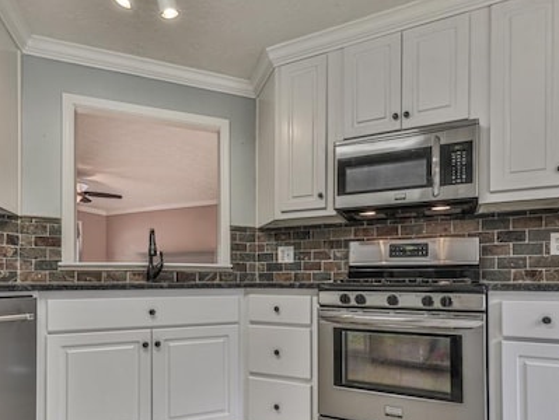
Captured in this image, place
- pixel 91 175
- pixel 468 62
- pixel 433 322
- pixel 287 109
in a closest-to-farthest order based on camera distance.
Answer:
pixel 433 322 < pixel 468 62 < pixel 287 109 < pixel 91 175

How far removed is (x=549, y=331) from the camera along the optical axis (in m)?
1.54

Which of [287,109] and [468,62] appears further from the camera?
[287,109]

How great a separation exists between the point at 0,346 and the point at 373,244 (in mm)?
1887

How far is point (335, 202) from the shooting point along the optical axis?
226cm

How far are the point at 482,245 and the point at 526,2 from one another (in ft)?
3.78

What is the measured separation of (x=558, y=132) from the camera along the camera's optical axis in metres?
1.84

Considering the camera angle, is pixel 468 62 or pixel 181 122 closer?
pixel 468 62

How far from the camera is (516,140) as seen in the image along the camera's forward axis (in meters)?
1.92

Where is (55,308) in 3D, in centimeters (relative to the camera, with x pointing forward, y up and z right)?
(192, -48, -107)

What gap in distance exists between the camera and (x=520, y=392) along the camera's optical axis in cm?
156

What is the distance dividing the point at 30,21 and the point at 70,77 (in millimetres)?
319

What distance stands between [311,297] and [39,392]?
1.37 meters

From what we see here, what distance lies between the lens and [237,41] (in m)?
2.46

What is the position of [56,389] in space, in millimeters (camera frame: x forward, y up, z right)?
(1871, -859, -1055)

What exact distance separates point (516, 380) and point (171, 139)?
3.81 meters

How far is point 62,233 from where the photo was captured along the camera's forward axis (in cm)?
235

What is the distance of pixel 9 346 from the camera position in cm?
174

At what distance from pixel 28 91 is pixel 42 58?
8.5 inches

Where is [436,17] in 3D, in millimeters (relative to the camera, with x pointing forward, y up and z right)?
(2137, 943, 784)

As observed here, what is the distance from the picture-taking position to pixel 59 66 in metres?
2.49

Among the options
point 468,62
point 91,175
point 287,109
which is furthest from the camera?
point 91,175

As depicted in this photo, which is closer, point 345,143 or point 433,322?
point 433,322
